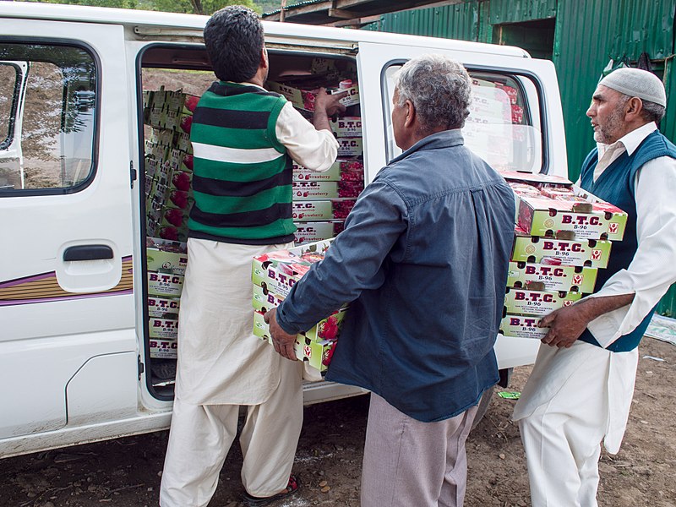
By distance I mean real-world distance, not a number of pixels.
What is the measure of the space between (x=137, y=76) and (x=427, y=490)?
1.98m

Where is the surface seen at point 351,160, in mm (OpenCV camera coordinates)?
(83, -553, 3674)

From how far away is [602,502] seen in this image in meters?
3.18

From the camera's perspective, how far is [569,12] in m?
6.72

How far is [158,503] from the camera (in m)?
2.99

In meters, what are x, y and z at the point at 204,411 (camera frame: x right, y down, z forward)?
(-0.58, 0.69, 2.70)

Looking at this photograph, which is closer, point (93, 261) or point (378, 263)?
point (378, 263)

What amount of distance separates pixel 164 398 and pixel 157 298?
1.96 ft

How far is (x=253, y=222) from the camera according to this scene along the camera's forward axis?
257 cm

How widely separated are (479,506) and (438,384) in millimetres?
1366

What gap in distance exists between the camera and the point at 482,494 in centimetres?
321

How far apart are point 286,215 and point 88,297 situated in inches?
34.2

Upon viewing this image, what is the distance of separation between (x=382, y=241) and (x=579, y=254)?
898 mm

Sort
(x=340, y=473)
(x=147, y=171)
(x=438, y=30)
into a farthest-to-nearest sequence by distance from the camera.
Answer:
(x=438, y=30)
(x=147, y=171)
(x=340, y=473)

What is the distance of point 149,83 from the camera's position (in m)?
9.37

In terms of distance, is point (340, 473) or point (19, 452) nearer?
point (19, 452)

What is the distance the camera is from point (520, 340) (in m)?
3.28

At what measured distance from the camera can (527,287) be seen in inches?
95.1

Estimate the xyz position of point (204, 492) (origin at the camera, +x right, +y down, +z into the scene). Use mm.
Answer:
(-597, 1064, 2766)

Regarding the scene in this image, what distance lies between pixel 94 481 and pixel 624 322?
8.54 feet

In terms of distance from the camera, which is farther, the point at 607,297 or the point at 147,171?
the point at 147,171

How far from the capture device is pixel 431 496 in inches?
89.2

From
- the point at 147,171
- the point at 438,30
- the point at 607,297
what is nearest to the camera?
the point at 607,297
